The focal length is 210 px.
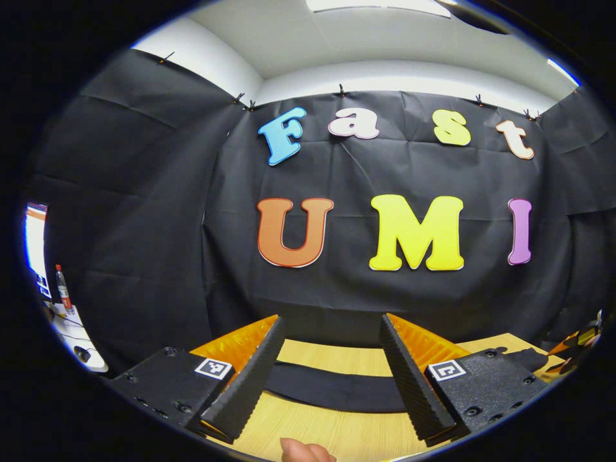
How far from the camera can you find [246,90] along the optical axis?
1099 millimetres

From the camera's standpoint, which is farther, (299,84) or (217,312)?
(299,84)

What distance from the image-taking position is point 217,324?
827 mm

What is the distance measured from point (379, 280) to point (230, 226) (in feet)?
2.147

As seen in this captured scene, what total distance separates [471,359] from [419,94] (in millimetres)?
1135

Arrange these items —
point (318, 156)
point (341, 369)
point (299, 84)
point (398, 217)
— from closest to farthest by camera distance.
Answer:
point (341, 369)
point (398, 217)
point (318, 156)
point (299, 84)

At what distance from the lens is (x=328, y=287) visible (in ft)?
2.232

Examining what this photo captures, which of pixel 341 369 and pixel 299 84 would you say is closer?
pixel 341 369

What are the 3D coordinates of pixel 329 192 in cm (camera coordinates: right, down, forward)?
(7.9, -16.6, 75.8)

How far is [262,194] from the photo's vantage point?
884mm

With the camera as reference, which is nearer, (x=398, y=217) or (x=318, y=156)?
(x=398, y=217)

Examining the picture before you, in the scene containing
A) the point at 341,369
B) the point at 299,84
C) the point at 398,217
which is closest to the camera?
the point at 341,369

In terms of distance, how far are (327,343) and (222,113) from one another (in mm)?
1418

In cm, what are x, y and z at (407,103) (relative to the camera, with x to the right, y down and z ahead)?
(43.3, -68.3, 69.7)

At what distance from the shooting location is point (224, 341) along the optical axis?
99 mm

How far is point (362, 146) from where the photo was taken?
2.426ft

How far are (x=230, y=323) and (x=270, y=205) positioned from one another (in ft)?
2.077

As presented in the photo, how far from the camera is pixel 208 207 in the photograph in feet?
2.976

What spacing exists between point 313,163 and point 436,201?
516 mm

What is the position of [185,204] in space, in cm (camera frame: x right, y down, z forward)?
(-57.7, -14.0, 83.4)

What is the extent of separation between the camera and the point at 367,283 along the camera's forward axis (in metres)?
0.644

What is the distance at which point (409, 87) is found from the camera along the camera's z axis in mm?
739

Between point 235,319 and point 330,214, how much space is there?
0.676m
